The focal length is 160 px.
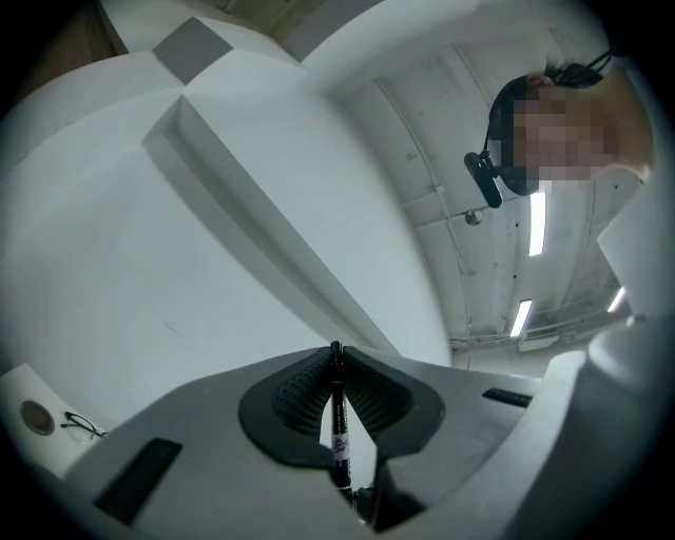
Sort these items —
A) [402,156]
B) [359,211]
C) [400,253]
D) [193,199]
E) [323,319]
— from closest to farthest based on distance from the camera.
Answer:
1. [193,199]
2. [323,319]
3. [359,211]
4. [400,253]
5. [402,156]

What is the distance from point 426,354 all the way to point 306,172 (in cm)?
189.6

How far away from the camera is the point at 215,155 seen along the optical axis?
1.251 feet

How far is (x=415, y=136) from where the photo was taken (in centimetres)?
128.6

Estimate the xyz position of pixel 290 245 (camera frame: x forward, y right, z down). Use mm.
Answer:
(569, -165, -91)

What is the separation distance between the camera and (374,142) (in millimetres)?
1466

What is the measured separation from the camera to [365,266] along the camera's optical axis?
79.4 centimetres

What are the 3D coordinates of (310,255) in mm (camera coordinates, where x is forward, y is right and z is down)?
(569, -91, -52)

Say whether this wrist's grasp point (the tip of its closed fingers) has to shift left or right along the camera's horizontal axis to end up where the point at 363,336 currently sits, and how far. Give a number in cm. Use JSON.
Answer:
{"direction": "right", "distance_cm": 16.0}

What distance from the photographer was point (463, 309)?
2.656 m

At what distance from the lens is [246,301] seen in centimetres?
48.6

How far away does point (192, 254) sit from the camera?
381mm

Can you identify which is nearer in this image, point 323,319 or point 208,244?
point 208,244

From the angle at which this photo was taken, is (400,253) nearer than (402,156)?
Yes

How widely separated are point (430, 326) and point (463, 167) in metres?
1.997

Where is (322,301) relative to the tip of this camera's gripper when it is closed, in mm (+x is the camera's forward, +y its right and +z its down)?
(629, -72, 93)

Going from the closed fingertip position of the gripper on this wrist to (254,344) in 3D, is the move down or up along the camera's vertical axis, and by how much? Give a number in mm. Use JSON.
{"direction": "down", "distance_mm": 196}

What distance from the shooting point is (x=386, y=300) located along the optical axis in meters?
0.905

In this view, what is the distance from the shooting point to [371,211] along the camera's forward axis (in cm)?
101.8

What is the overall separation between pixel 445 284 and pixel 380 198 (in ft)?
6.930

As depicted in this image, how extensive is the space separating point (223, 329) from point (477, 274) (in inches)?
133.77

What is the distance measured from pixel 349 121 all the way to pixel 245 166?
58.66 inches

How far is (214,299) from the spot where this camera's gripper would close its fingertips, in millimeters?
482

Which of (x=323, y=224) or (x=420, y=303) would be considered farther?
(x=420, y=303)

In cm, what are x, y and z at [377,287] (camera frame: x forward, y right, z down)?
(84.5, 22.4, 9.4)

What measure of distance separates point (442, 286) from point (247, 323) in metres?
2.961

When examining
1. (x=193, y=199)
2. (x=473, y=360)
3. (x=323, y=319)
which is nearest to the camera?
(x=193, y=199)
